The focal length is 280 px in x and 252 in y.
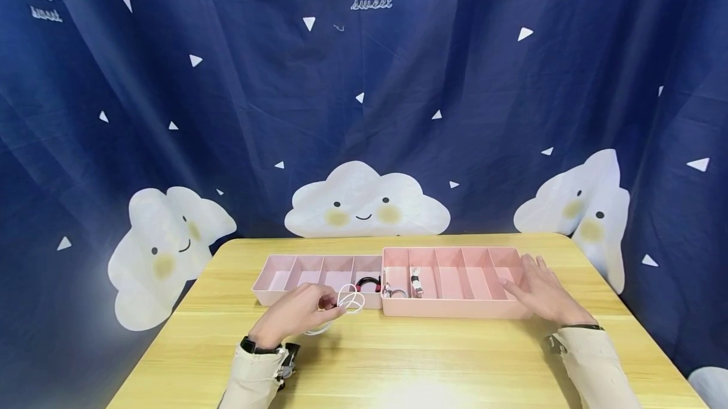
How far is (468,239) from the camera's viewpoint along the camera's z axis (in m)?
0.817

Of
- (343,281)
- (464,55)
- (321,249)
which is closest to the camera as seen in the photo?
(464,55)

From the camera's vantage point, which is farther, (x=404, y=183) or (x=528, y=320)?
(x=404, y=183)

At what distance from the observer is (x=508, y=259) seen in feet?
2.175

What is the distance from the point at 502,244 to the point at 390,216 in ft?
1.034

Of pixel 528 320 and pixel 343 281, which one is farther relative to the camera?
pixel 343 281

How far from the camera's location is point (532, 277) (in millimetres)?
548

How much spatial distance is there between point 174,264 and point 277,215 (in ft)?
0.892

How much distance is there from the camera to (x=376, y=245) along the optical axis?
2.687 feet

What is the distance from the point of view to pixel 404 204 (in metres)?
0.765

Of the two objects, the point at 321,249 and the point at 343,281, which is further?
the point at 321,249

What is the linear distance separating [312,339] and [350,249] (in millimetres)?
286

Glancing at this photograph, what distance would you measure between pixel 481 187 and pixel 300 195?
467 millimetres

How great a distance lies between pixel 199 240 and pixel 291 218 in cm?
25.7

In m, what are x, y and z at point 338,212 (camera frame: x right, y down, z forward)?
(-0.072, 0.024, 0.782)

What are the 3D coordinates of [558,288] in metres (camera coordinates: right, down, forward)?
(0.360, 0.173, 0.515)

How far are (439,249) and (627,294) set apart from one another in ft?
1.241

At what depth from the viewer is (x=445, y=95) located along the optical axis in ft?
1.940

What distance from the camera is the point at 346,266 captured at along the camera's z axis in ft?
2.319

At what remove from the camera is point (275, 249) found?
80.7cm

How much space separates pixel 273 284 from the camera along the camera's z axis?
712 mm

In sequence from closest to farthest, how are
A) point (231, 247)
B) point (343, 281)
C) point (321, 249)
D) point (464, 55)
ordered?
1. point (464, 55)
2. point (343, 281)
3. point (321, 249)
4. point (231, 247)

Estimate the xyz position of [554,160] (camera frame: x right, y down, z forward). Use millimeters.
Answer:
(444, -114, 653)
